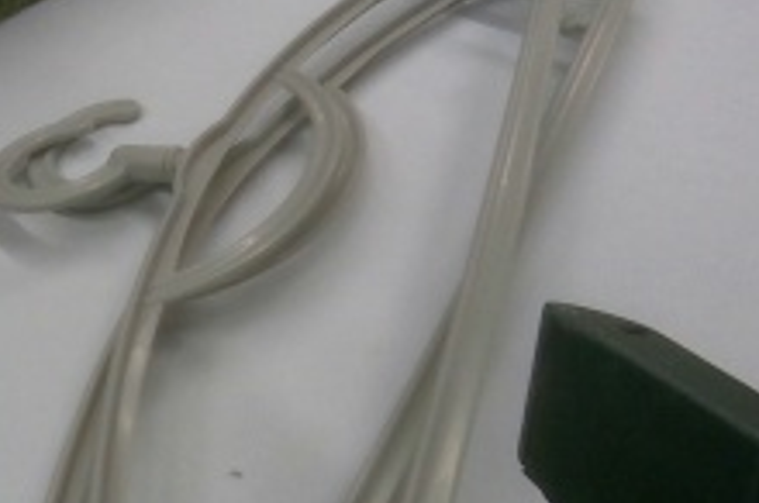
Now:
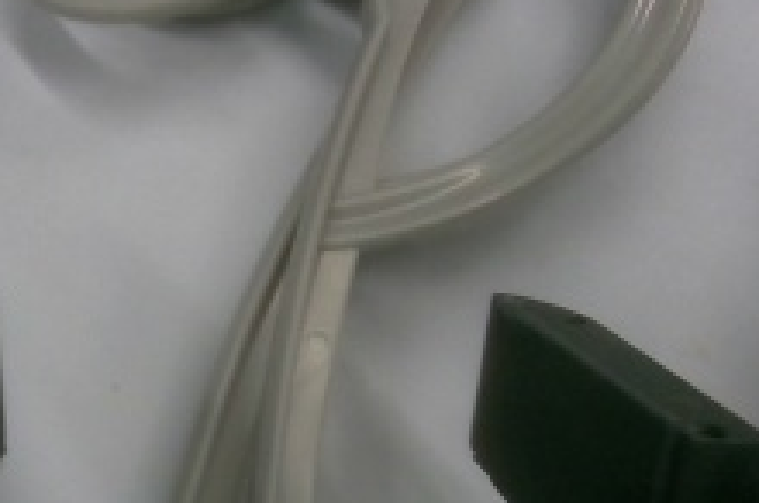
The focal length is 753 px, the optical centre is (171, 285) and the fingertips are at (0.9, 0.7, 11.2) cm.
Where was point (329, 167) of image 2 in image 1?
[148, 261]
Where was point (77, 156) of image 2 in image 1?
[22, 289]
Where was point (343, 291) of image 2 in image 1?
[155, 322]
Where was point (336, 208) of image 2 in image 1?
[151, 285]
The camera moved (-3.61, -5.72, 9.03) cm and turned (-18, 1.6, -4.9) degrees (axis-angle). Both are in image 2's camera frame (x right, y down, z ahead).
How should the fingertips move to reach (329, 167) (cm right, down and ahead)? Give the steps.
Same point in image 1: (148, 261)
Lens distortion: small
With the camera's turn undone = (148, 261) rotated by (18, -1.6, 4.9) degrees = (138, 11)
Shift in x = 138 − 329 = -191 px
Pixels from centre = 138 − 171 = -33 px
Depth = (focal length × move right − pixels from centre × move ahead) / shift = (753 × (-3.61) − (-33) × 9.03) / (-191) = (-2718.33 − (-297.99)) / (-191) = -2420.34 / (-191) = 12.7 cm
Right of the camera = (x − centre x) × depth / focal length = (329 − 171) × 12.7 / 753 = 2.7 cm
Down from the camera = (y − centre y) × depth / focal length = (167 − 285) × 12.7 / 753 = -2.0 cm
Offset = (right, down, depth) − fingertips = (2.7, -2.0, 12.7) − (0.9, 0.7, 11.2) = (1.8, -2.7, 1.5) cm
If I closed now, would that point be between the fingertips? no
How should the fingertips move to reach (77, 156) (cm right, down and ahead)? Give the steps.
Same point in image 1: (22, 289)
Lens distortion: small
With the camera's turn undone = (22, 289) rotated by (18, -1.6, 4.9) degrees = (2, 29)
Shift in y = 29 − 156 = -127 px
Pixels from centre = 29 − 285 = -256 px
Depth = (focal length × move down − pixels from centre × move ahead) / shift = (753 × (-5.72) − (-256) × 9.03) / (-127) = (-4307.16 − (-2311.68)) / (-127) = -1995.48 / (-127) = 15.7 cm
Right of the camera = (x − centre x) × depth / focal length = (77 − 171) × 15.7 / 753 = -2.0 cm
Down from the camera = (y − centre y) × depth / focal length = (156 − 285) × 15.7 / 753 = -2.7 cm
Offset = (right, down, depth) − fingertips = (-2.0, -2.7, 15.7) − (0.9, 0.7, 11.2) = (-2.9, -3.4, 4.5) cm
If I closed now, would that point be between the fingertips? no
